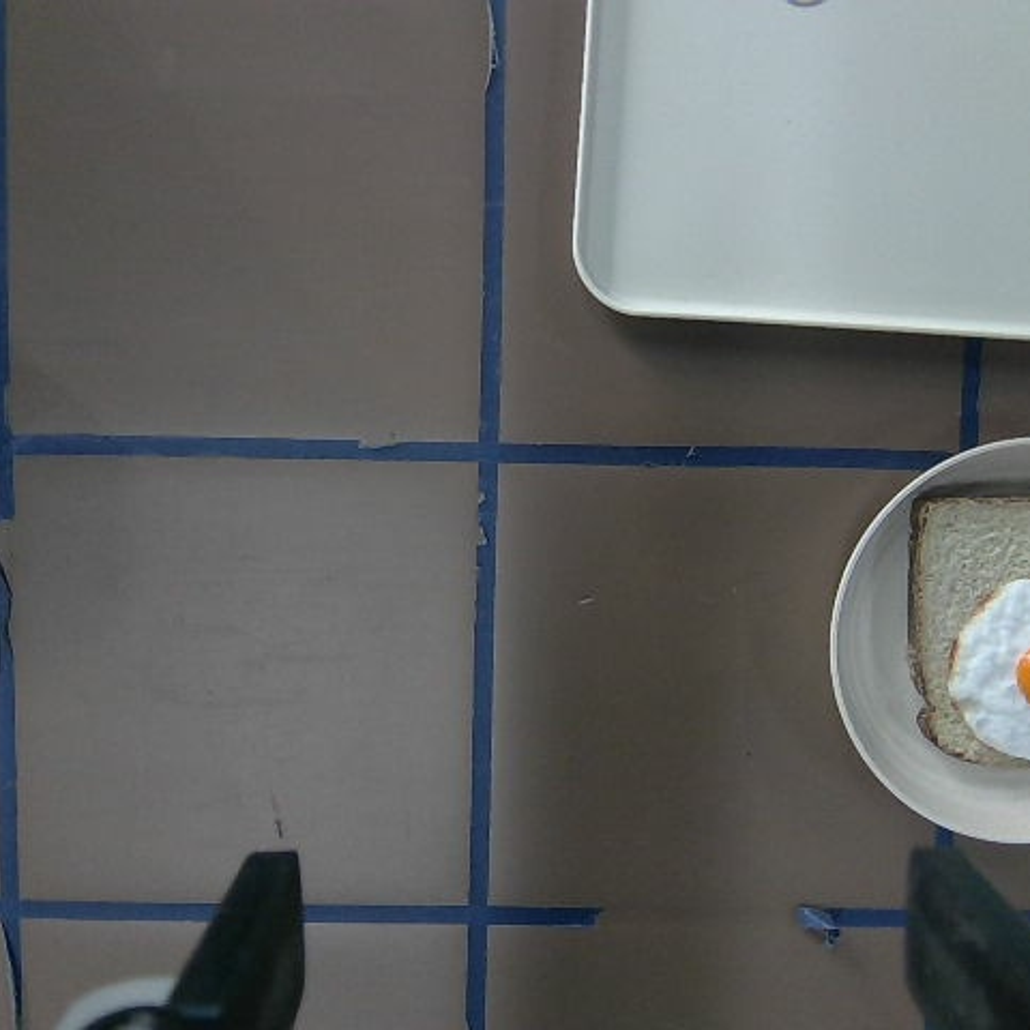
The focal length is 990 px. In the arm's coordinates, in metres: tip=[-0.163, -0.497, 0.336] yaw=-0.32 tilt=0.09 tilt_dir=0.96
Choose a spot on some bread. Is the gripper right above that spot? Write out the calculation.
Bread: at (973, 546)
Where the gripper would land: (533, 612)
Offset right in the image ≈ 0.212 m
Offset up in the image ≈ 0.030 m
Image right, in the arm's axes = (cos(yaw), sin(yaw)) = (cos(-0.32), sin(-0.32)) = (0.949, -0.315)
Image up, in the arm's axes = (-sin(yaw), cos(yaw)) = (0.315, 0.949)
Move = offset right × image right + offset up × image up = 0.212 × (0.949, -0.315) + 0.030 × (0.315, 0.949) = (0.211, -0.038) m
Goal = tip + move = (-0.163, -0.497) + (0.211, -0.038) = (0.048, -0.535) m
Distance to move = √(0.211² + (-0.038)²) = 0.214 m
Lined up (within 0.02 m)? 0.214 ≥ 0.02, so no
